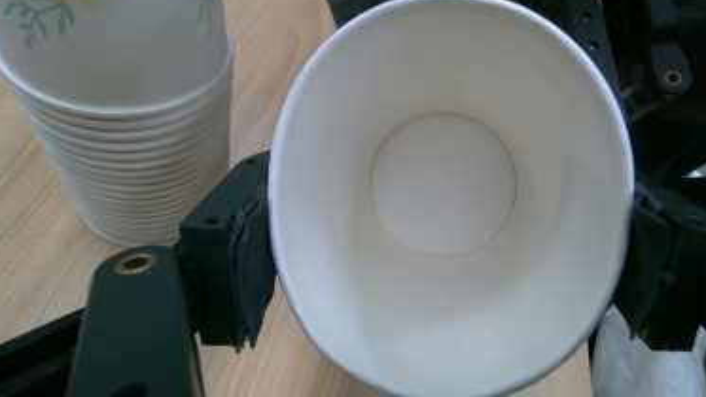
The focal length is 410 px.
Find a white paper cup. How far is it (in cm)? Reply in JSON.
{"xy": [451, 167], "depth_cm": 11.6}
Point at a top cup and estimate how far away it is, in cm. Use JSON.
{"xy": [106, 12], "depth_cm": 10.7}
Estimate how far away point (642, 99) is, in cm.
13.4
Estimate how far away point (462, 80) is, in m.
0.097
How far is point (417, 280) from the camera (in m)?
0.102
